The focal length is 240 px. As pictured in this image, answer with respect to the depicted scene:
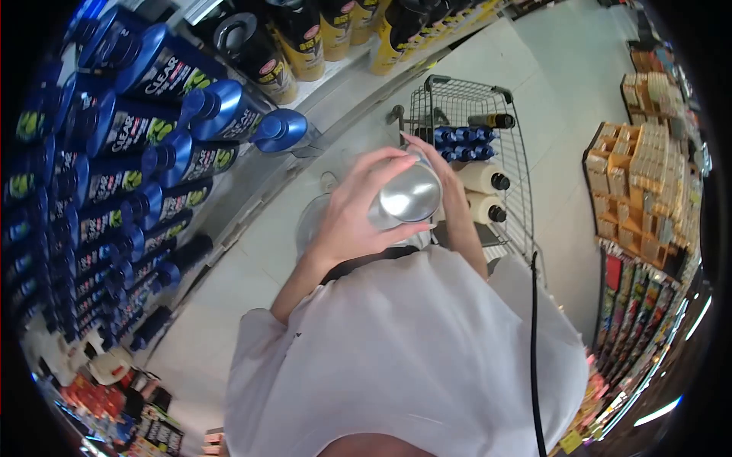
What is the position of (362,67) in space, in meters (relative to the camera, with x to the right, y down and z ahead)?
(0.004, -0.388, 0.457)

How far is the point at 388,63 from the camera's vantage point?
0.39 meters

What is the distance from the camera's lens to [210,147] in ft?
0.92

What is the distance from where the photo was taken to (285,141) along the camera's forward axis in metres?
0.34

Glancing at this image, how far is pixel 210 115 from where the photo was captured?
0.21 metres

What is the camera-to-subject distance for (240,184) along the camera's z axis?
0.51 m

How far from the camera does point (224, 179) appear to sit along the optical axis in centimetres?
46.5

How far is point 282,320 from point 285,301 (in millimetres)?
35

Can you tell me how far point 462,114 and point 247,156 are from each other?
0.90m

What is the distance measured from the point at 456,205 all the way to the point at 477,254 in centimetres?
10.5

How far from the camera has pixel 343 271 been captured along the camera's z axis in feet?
1.25

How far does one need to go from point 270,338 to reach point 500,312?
12.29 inches

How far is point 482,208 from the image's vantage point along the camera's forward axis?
2.426 feet

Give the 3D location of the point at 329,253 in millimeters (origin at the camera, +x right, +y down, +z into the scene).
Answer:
(-38, 27, 279)

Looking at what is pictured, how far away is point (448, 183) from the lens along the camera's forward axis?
0.44 m

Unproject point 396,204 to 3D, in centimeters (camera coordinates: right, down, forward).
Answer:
(3.5, -2.6, 23.3)
